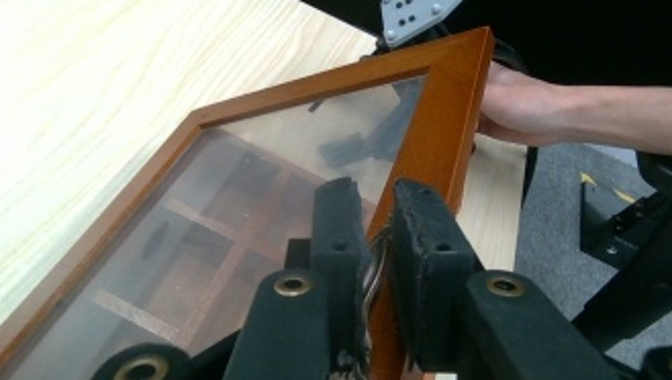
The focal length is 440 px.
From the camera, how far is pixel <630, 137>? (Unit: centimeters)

35.3 centimetres

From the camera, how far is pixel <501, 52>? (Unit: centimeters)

34.9 centimetres

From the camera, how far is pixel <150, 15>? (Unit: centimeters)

41.7 centimetres

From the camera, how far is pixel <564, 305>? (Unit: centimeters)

122.7 centimetres

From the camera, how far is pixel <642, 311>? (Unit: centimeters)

47.6 centimetres

